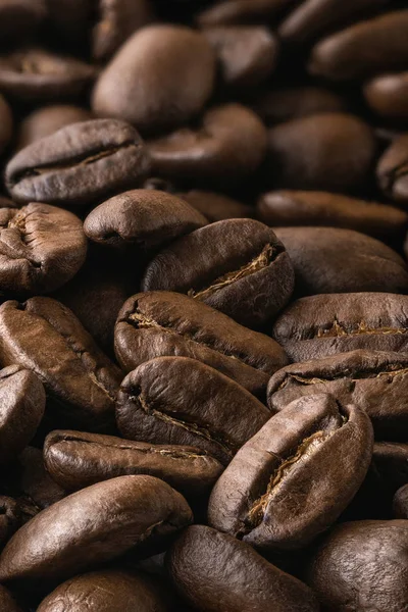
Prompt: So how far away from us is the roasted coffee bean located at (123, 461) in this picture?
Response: 8.3cm

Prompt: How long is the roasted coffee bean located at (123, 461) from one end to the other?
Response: 1.1cm

